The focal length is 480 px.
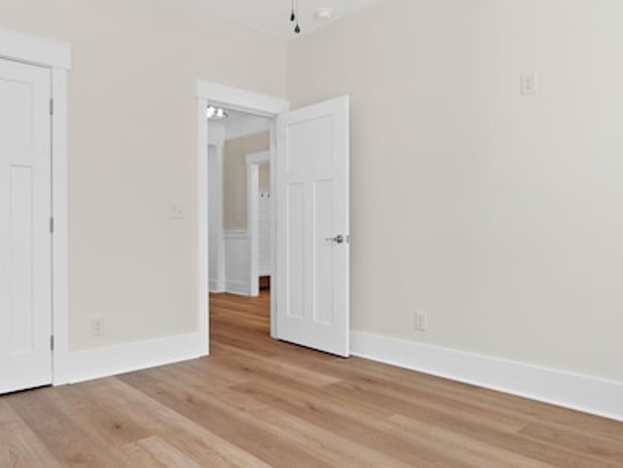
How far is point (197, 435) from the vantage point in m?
2.20

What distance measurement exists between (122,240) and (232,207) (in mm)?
4303

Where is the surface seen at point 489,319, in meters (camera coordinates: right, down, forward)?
(1.07, 0.53, 3.17)

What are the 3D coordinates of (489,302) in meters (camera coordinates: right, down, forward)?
(1.07, 0.42, 3.18)

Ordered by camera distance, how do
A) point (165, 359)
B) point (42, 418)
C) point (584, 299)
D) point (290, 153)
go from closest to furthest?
point (42, 418) → point (584, 299) → point (165, 359) → point (290, 153)

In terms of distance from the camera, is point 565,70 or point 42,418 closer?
point 42,418

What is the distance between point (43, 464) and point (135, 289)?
1.47 meters

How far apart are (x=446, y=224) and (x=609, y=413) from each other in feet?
4.36

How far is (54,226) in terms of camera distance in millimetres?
2766

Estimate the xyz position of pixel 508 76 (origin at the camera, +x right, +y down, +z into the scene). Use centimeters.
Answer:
(115, -94, 309)

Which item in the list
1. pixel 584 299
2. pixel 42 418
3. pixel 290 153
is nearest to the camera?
pixel 42 418

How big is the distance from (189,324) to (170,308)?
21 centimetres

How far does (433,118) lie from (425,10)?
29.2 inches

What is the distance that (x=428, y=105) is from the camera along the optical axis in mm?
3438

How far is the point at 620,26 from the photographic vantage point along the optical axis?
2710 millimetres

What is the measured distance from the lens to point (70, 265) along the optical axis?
9.32 ft

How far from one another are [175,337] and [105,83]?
184 centimetres

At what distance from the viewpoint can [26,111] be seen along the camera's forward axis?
104 inches

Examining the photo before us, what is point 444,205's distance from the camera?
3374 mm

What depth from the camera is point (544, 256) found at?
296 cm

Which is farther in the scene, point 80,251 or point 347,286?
point 347,286

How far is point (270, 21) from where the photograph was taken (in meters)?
3.86
